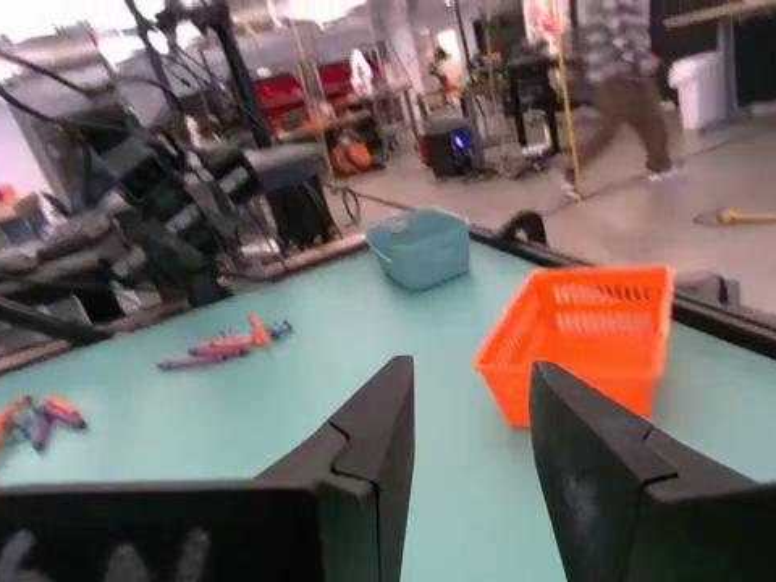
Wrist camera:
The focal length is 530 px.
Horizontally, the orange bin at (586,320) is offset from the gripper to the right.
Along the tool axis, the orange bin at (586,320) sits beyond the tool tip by 0.30 meters.
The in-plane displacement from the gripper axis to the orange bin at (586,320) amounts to 0.12 meters right and 0.12 meters down.
